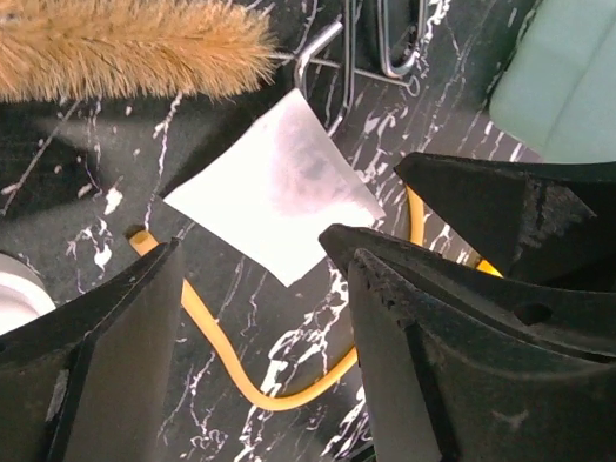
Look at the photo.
> Please say distance from gripper finger tip until the brush at pixel x=20, y=33. Answer in a sentence.
The brush at pixel x=20, y=33 is located 8.5cm from the end effector's fingertips.
